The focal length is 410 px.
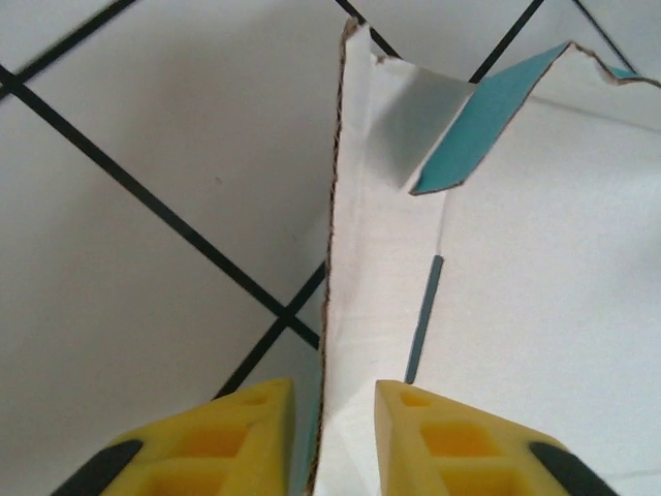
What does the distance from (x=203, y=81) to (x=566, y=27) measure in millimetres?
168

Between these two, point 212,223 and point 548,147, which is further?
point 548,147

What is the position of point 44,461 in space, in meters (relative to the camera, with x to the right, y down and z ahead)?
(-0.072, 0.054, 0.103)

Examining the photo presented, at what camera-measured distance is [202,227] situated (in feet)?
0.40

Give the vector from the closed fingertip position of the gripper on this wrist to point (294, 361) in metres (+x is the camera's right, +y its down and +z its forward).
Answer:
(-0.012, 0.000, 0.034)

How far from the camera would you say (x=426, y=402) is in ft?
0.26

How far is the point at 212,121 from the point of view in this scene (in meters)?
0.13

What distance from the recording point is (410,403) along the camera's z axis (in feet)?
0.26

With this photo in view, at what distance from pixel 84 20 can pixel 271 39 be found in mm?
56

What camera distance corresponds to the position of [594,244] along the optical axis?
0.16 meters

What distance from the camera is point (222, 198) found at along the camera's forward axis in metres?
0.13

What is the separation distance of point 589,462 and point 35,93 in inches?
8.93

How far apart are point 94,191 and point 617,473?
0.21m

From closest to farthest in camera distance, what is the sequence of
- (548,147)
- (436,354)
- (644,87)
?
(436,354) < (548,147) < (644,87)

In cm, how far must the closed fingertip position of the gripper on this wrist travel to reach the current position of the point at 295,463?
4.3

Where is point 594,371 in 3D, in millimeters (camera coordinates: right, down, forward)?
(102, 47, 156)

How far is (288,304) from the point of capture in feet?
0.42

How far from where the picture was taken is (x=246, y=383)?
12.2cm

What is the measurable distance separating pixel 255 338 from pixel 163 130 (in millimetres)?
69

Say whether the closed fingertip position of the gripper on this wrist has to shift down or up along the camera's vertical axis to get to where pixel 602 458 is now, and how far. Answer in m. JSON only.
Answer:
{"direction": "down", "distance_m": 0.046}

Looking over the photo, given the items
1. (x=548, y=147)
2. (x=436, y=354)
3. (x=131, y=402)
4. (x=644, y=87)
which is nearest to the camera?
(x=131, y=402)

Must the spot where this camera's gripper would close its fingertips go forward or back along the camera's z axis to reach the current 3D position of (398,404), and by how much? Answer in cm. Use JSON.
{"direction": "back", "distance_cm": 1.7}

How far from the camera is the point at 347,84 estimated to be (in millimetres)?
144

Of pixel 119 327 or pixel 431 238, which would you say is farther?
pixel 431 238

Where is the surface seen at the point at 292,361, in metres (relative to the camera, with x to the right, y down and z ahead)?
(-0.011, 0.035, 0.127)

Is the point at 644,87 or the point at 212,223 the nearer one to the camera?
the point at 212,223

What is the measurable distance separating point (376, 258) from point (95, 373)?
0.09 metres
